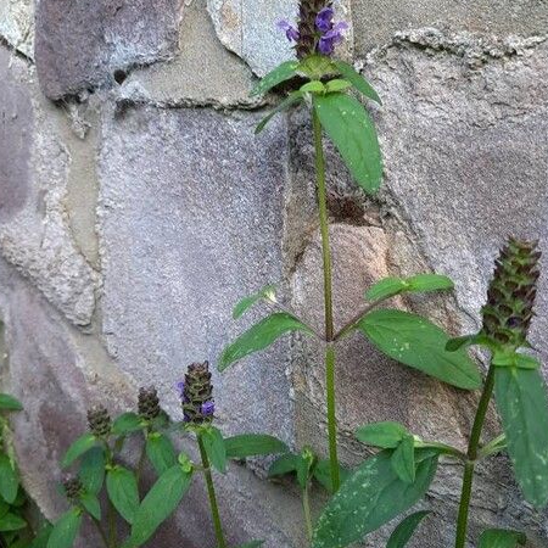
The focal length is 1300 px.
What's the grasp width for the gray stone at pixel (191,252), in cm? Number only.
8
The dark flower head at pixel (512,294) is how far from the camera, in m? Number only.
0.41
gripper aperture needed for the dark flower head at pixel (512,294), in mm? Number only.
15
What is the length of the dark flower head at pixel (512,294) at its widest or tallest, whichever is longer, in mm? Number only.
33
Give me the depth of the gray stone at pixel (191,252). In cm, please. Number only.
56
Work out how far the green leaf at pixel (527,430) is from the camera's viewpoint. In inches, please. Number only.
16
